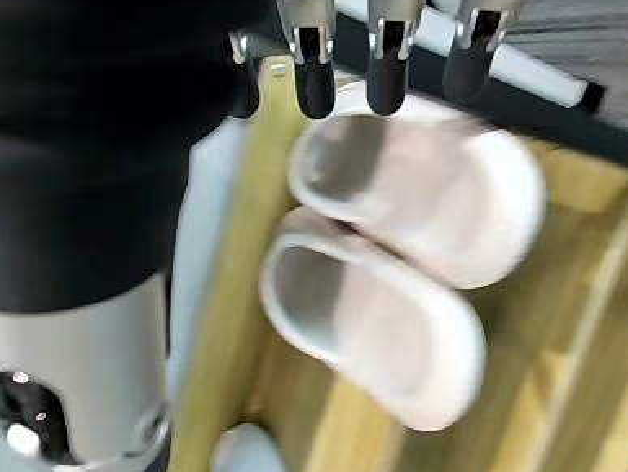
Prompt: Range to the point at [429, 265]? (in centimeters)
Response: 30.5 cm

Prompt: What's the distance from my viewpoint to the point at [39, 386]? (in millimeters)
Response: 54 mm

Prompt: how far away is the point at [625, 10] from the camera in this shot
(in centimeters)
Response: 68.4 cm

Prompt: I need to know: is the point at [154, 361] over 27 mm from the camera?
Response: yes

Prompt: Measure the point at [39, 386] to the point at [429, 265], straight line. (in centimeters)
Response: 26.9 cm

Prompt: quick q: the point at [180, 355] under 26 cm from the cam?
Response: no

